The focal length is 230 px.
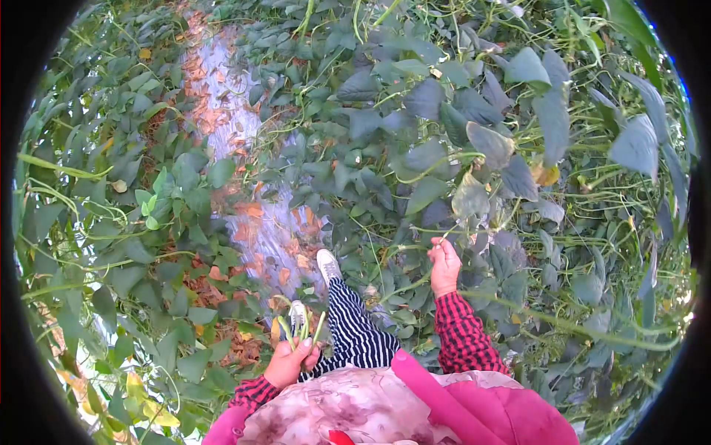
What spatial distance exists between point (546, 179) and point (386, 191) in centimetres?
48.5

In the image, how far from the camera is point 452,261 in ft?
1.397

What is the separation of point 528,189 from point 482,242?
1.213 ft

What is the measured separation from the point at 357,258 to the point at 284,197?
44.6 centimetres

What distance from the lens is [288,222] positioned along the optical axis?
1.046 m

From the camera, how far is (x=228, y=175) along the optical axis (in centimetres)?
59.2

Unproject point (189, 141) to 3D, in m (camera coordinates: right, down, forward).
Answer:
(-0.805, -0.358, 0.810)

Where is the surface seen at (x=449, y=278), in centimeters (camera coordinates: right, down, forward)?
(18.0, 12.3, 42.1)

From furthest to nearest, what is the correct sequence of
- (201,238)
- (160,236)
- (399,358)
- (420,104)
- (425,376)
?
(201,238), (160,236), (420,104), (399,358), (425,376)

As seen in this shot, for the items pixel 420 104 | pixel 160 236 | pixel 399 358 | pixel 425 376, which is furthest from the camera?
pixel 160 236

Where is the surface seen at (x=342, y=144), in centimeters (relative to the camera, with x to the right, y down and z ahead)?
(-6.9, -29.3, 89.2)

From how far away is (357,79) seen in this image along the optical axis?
1.698 feet

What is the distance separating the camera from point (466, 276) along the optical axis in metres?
0.613

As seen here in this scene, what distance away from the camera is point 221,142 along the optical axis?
38.07 inches

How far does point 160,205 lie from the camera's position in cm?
41.6

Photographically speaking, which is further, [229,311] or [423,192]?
[229,311]

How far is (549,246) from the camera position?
1.137ft

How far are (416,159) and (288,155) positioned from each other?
81.8cm

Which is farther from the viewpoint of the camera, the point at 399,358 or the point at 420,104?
the point at 420,104

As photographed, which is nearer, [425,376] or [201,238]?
[425,376]

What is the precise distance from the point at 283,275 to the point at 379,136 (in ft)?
2.484

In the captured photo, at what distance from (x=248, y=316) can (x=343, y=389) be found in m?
0.772

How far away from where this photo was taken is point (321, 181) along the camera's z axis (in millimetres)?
828
